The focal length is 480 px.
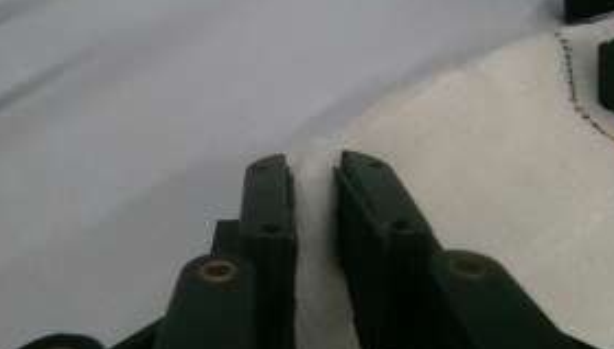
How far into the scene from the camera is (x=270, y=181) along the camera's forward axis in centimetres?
9.0

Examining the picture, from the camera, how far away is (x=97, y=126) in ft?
0.368

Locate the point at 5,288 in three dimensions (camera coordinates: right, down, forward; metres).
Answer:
(-0.062, 0.023, 0.093)

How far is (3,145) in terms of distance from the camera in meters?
0.104

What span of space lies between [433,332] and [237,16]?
0.346 ft

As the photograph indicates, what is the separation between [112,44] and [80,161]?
3.5cm

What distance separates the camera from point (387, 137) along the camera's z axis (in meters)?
0.104

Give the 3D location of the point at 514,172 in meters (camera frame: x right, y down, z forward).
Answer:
(0.045, -0.001, 0.108)

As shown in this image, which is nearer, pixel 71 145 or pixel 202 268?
pixel 202 268

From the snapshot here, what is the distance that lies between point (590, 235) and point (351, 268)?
0.057 meters

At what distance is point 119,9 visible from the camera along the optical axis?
0.128 m

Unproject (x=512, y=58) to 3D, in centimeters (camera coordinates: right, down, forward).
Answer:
(5.0, -2.9, 12.2)

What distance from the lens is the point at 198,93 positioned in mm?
124

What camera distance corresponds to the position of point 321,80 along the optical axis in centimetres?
13.6

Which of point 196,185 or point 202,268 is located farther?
point 196,185

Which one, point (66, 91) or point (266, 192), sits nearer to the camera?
point (266, 192)

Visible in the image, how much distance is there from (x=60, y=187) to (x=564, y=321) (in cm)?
11.1

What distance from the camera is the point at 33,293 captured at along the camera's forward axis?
9.4 centimetres

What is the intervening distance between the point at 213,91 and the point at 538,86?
8.2 centimetres

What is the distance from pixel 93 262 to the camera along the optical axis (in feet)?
0.327

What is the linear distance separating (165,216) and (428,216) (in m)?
0.058
